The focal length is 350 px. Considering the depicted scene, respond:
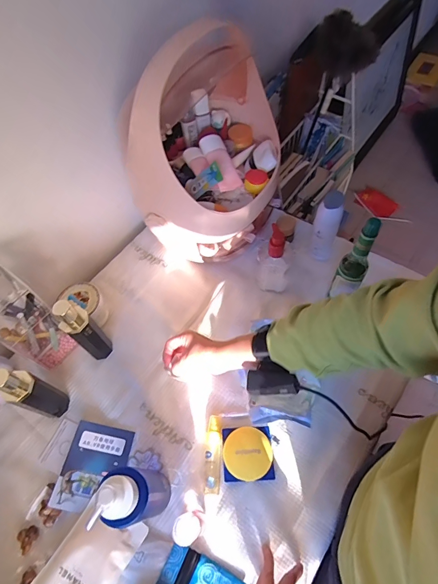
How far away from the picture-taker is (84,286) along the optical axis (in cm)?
68.7

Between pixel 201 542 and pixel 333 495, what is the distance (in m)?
0.211

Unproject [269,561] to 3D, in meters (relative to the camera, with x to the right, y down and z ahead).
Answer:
(0.070, 0.374, 0.481)

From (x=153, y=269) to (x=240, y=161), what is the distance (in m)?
0.296

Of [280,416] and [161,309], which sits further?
[161,309]

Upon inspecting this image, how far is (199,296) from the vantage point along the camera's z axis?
2.402ft

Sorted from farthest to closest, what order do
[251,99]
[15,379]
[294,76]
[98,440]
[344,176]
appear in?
[344,176]
[294,76]
[251,99]
[98,440]
[15,379]

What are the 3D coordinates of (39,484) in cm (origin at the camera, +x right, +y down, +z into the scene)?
(-29.7, 31.9, 57.5)

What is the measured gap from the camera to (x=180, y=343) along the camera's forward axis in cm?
58.9

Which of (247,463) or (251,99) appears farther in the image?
(251,99)

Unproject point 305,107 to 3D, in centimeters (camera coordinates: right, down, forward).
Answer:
(31.0, -66.5, 124.6)

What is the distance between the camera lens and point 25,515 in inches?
21.51

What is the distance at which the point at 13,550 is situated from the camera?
1.754 ft

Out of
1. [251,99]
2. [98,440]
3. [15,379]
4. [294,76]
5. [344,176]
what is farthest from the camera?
[344,176]

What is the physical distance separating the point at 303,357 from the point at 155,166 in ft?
1.175

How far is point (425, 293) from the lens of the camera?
0.306 m

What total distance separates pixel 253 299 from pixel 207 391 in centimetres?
21.0

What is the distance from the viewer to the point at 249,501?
1.773 feet

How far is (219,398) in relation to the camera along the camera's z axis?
2.019 feet

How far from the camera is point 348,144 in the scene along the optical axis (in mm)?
1236

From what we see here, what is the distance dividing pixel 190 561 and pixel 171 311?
0.417m

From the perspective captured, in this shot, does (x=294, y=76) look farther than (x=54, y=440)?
Yes

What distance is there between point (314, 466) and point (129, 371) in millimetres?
365
